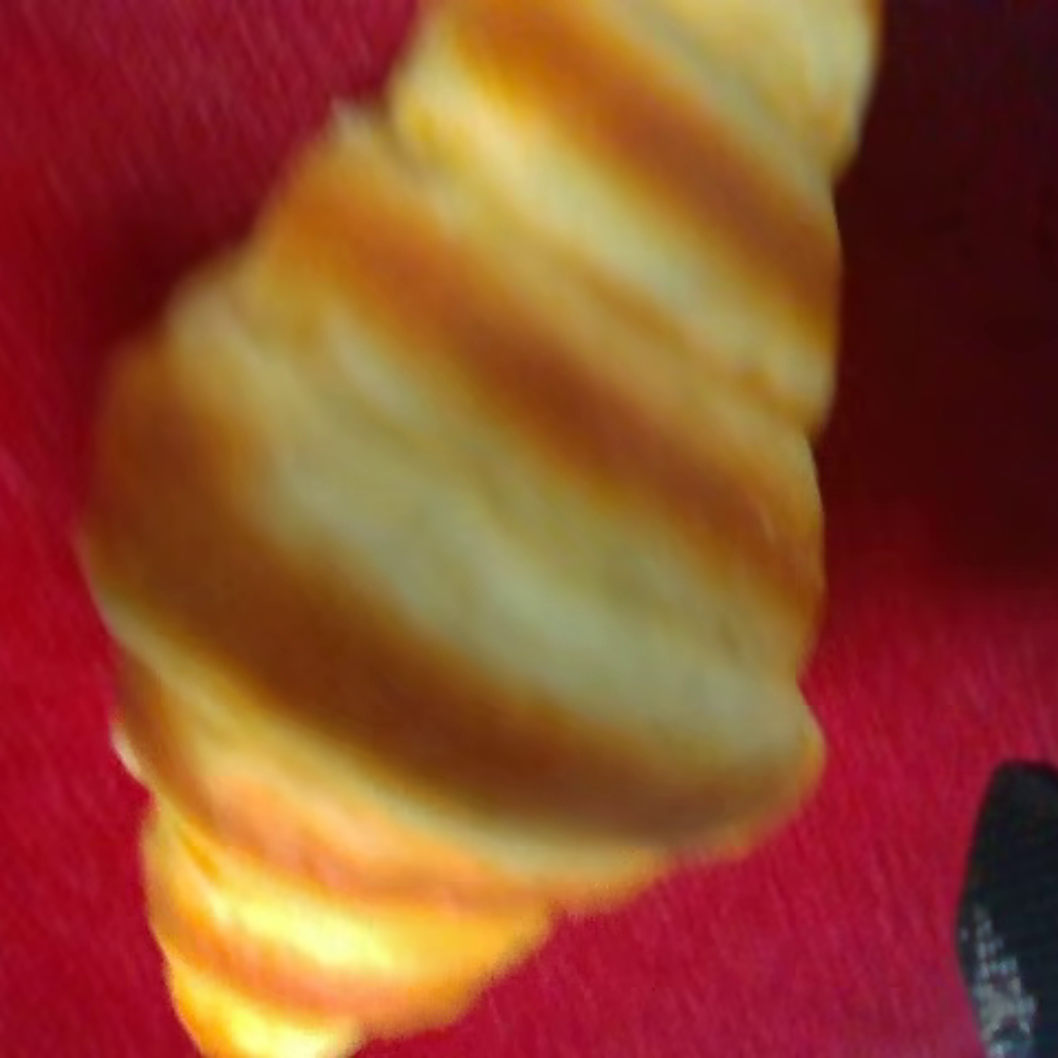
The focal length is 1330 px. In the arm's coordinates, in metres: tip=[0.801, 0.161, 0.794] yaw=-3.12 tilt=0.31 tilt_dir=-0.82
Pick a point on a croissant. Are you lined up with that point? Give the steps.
Croissant: at (483, 554)
Going straight down, the gripper lands at: (489, 703)
Gap right in the picture ≈ 0.006 m
Gap up in the picture ≈ 0.028 m
Picture right, in the arm's axes = (cos(yaw), sin(yaw)) = (cos(-3.12), sin(-3.12)) = (-1.000, -0.022)
Picture up, in the arm's axes = (-sin(yaw), cos(yaw)) = (0.022, -1.000)
Move = gap right * picture right + gap up * picture up = 0.006 * (-1.000, -0.022) + 0.028 * (0.022, -1.000) = (-0.005, -0.028) m
Target = tip + move = (0.801, 0.161) + (-0.005, -0.028) = (0.796, 0.133) m
Distance to move = sqrt((-0.005)^2 + (-0.028)^2) = 0.028 m
Lined up (within 0.02 m)? 0.028 >= 0.02, so no
